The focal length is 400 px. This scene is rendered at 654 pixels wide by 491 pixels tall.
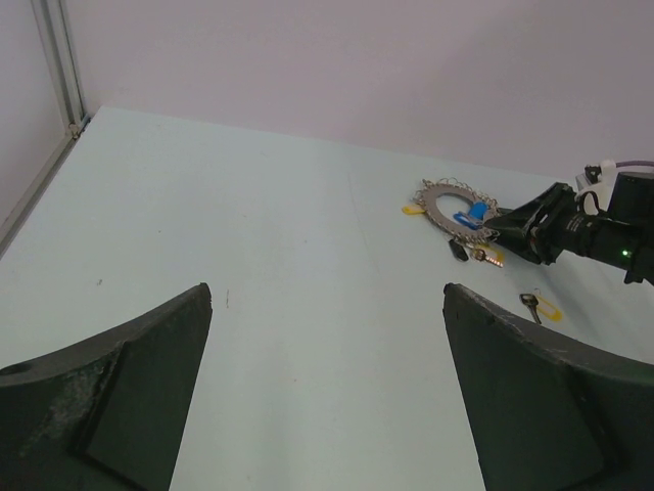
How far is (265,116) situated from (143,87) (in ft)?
0.675

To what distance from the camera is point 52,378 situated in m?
0.068

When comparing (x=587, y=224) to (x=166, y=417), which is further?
(x=587, y=224)

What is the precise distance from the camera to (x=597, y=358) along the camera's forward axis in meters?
0.081

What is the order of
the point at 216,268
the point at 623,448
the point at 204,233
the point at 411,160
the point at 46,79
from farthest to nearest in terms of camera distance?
the point at 411,160 > the point at 46,79 > the point at 204,233 > the point at 216,268 > the point at 623,448

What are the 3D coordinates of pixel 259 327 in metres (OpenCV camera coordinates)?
(-0.080, 0.088, 0.444)

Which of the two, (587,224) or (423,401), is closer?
(423,401)

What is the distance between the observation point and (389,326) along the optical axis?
0.491m

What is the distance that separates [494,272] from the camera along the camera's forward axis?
2.005 ft

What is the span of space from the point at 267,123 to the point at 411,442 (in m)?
0.571

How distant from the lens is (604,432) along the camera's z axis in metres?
0.063

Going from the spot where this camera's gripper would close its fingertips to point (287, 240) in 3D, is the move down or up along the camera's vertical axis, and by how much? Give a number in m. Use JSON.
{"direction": "up", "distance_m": 0.028}

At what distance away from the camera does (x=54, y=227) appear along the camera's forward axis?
0.468 m

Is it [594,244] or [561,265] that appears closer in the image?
[594,244]

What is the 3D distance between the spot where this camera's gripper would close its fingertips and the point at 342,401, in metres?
0.294

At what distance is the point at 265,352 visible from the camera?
425mm

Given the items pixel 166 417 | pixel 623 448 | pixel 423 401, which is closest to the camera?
pixel 623 448

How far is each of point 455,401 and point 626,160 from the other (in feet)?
2.434

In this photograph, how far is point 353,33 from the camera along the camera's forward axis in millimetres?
628

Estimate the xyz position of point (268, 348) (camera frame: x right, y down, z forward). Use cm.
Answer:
(-6.7, 10.7, 43.0)

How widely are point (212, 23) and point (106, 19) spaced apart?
15.5 centimetres

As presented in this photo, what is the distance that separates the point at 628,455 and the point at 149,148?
676mm

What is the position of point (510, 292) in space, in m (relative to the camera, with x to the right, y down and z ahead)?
(0.267, 0.065, 0.590)

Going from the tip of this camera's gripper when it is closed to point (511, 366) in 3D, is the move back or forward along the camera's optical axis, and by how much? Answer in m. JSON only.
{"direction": "back", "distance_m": 0.054}

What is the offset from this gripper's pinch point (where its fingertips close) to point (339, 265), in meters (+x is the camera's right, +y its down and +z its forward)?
(0.014, 0.005, 0.393)

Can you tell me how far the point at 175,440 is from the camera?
0.383 feet

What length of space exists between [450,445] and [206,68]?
64.2 cm
